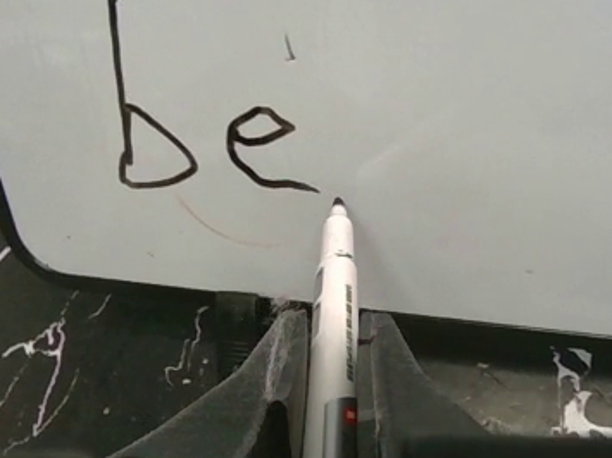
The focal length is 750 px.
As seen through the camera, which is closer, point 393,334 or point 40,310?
point 393,334

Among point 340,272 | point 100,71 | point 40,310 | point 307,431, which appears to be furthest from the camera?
point 40,310

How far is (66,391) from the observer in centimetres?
26.9

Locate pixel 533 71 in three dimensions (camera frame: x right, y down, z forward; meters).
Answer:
(0.055, -0.038, 0.176)

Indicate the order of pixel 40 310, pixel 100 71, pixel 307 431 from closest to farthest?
pixel 307 431 → pixel 100 71 → pixel 40 310

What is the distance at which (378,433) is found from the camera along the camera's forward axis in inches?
3.32

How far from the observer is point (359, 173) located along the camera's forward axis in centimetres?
20.5

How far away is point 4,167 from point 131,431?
96mm

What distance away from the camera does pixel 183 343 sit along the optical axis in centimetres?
26.6

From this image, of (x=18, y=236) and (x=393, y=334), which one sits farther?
(x=18, y=236)

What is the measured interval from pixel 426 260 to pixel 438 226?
1.2 cm

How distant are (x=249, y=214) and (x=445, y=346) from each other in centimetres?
7.8

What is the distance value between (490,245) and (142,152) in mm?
105

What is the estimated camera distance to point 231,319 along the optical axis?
0.752 feet

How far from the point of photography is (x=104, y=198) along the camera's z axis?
239mm

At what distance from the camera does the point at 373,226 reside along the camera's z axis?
21.2cm

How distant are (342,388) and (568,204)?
0.096m

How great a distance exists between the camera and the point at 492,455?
3.3 cm

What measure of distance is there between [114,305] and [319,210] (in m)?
0.103

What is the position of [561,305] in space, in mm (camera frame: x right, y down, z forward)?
(72, 22, 204)

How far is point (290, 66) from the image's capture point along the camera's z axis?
19.6 centimetres

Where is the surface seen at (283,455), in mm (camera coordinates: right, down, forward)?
(-3, 29, 97)

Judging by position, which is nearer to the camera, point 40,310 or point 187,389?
point 187,389
